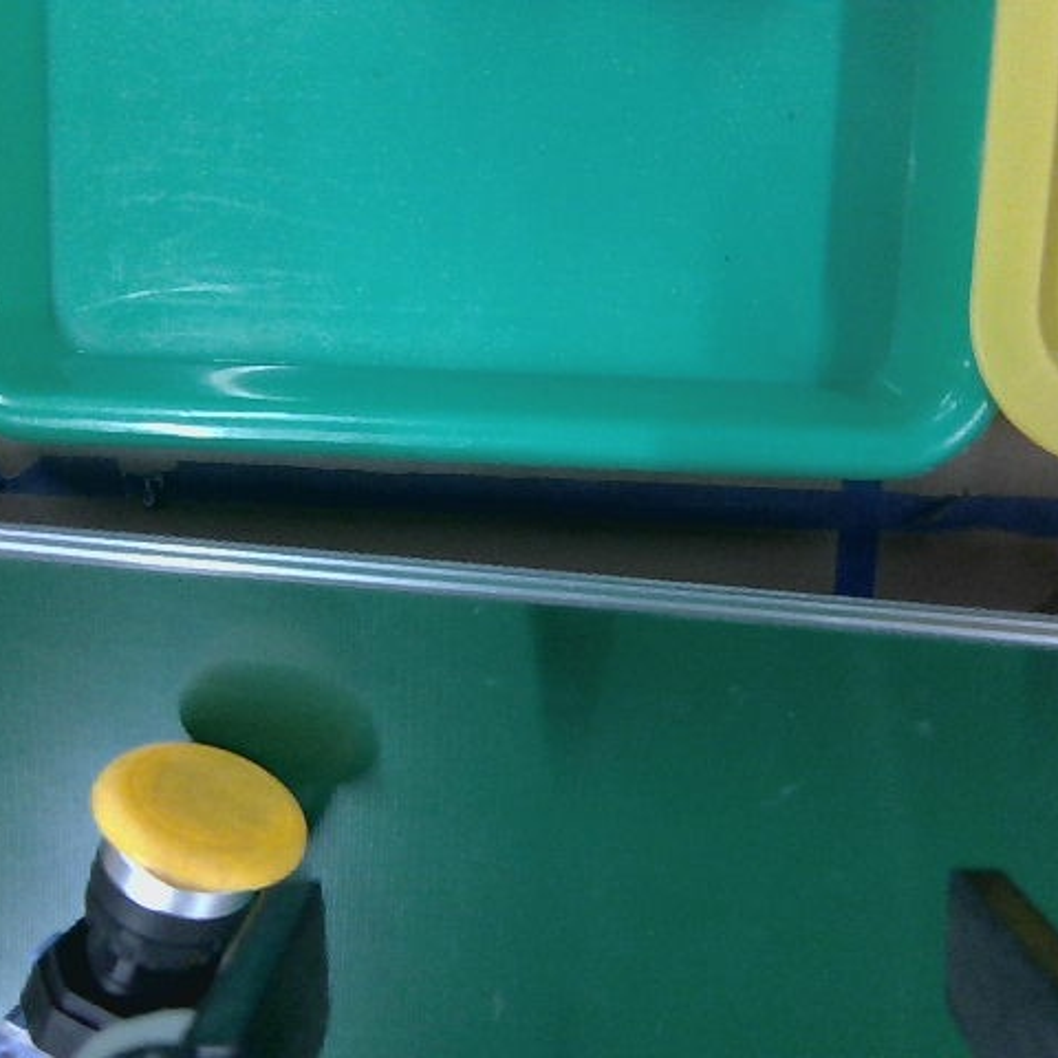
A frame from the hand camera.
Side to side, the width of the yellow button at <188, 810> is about 3.8 cm.
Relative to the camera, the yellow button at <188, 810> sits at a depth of 19.2 cm.
